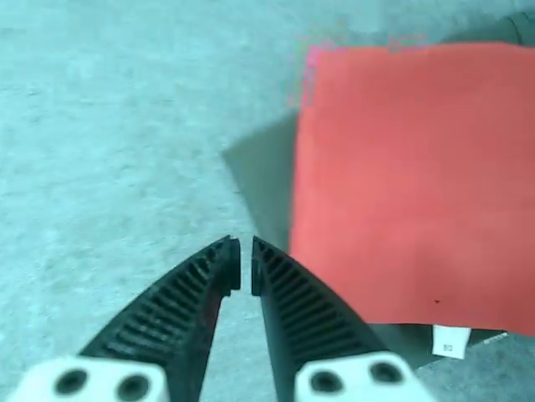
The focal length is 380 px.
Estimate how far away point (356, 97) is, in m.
0.193
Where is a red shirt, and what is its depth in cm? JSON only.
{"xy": [410, 185], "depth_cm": 18.3}
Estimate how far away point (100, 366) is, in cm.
7.6
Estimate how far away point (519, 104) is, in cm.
17.7
